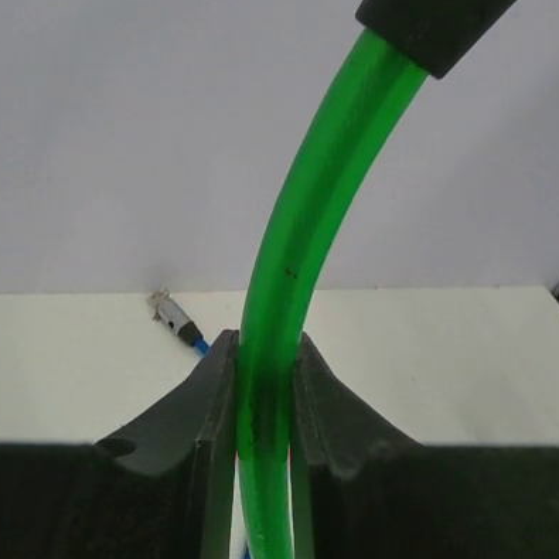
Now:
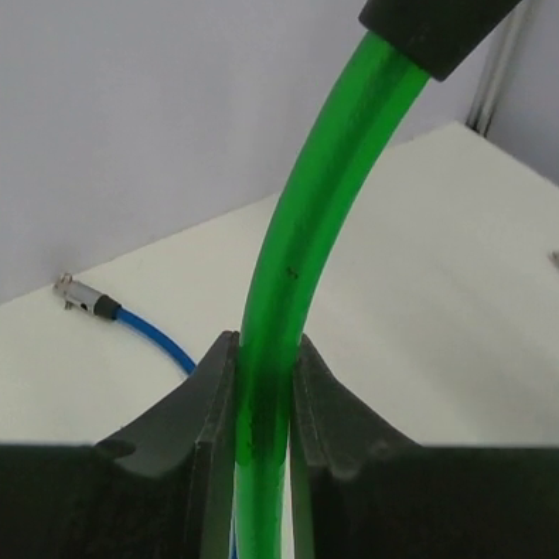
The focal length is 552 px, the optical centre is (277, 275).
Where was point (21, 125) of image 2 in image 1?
[194, 160]
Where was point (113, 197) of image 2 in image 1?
[233, 242]
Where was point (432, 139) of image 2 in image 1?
[517, 292]
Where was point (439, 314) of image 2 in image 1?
hidden
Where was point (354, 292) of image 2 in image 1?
[407, 405]
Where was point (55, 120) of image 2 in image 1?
[221, 166]
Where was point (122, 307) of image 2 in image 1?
[203, 338]
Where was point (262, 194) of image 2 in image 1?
[352, 285]
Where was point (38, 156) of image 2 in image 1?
[193, 188]
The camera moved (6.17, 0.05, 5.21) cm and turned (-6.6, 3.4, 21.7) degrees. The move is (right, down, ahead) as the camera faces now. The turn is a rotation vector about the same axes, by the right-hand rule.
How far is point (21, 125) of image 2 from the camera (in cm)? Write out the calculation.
Match in image 1: (194, 160)
Lens distortion: small
Without the rotation = (194, 160) rotated by (6.6, -3.4, -21.7) degrees = (108, 139)
Disparity in x = 108 - 21 = 87 px
Pixels from centre = 108 - 277 = -169 px
Depth = (focal length * move right - pixels from centre * move ahead) / disparity = (552 * 6.17 - (-169) * 5.21) / 87 = (3405.84 - (-880.49)) / 87 = 4286.33 / 87 = 49.3 cm
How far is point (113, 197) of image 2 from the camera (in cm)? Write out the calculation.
Match in image 1: (233, 242)
Lens distortion: small
Without the rotation = (233, 242) rotated by (6.6, -3.4, -21.7) degrees = (179, 204)
Disparity in x = 179 - 113 = 66 px
Pixels from centre = 179 - 277 = -98 px
Depth = (focal length * move right - pixels from centre * move ahead) / disparity = (552 * 6.17 - (-98) * 5.21) / 66 = (3405.84 - (-510.58)) / 66 = 3916.42 / 66 = 59.3 cm
